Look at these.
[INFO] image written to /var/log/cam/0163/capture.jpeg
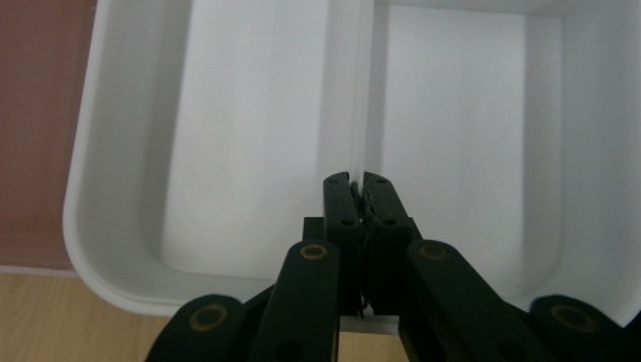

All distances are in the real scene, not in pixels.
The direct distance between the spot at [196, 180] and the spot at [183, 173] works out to 0.3 inches.
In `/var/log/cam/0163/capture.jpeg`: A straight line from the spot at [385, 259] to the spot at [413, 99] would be 5.2 inches long.
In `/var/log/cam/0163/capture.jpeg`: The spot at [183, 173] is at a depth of 7.3 inches.
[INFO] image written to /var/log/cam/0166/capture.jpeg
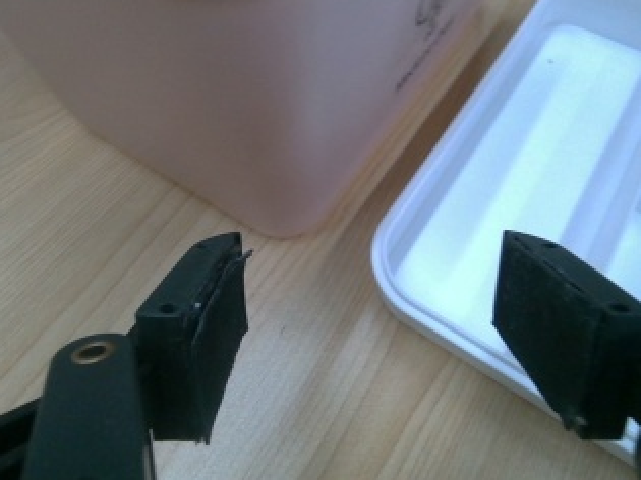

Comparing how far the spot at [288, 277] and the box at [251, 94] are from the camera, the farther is the spot at [288, 277].
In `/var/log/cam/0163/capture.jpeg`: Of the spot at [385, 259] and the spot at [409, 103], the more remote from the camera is the spot at [409, 103].
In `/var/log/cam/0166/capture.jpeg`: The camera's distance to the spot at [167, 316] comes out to 2.7 inches.
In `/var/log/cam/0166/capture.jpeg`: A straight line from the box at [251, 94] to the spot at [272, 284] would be 3.5 inches long.
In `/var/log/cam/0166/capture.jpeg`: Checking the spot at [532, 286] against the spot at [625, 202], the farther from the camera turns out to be the spot at [625, 202].
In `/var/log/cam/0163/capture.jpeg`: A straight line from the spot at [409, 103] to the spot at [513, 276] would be 4.4 inches long.
